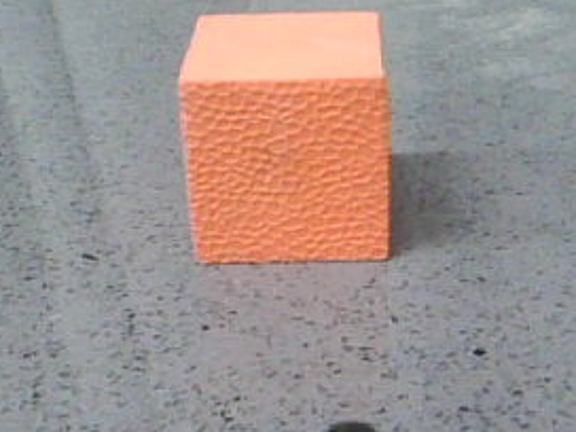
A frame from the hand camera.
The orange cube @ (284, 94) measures 5.8 centimeters across.
